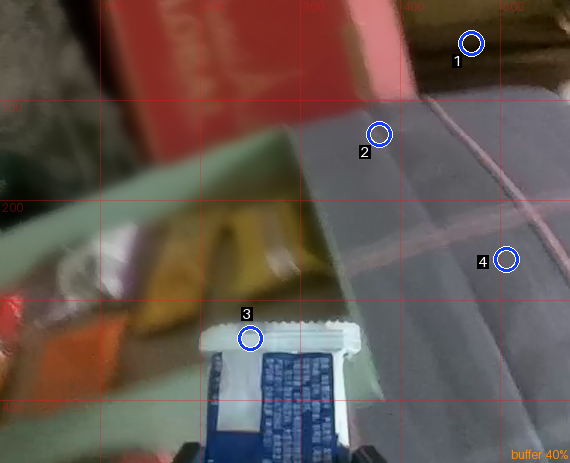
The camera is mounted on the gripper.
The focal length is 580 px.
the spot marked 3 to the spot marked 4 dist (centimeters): 22.8
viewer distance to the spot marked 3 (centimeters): 16.6
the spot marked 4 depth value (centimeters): 34.0
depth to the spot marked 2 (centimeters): 52.1
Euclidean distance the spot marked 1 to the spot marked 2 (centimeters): 22.9
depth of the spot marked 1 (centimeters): 64.3
